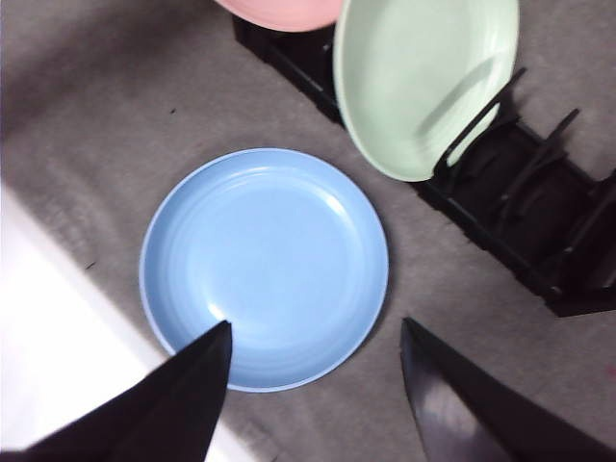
what depth is pixel x=529, y=165 at Answer: Estimated at 0.333 m.
distance camera the rack at pixel x=520, y=206
Answer "can't see it" if you can't see it. Answer: About 0.390 m.
Point to the green plate, then give the depth in meters. Answer "can't see it" if you can't see it. Answer: x=419, y=81, 0.376 m
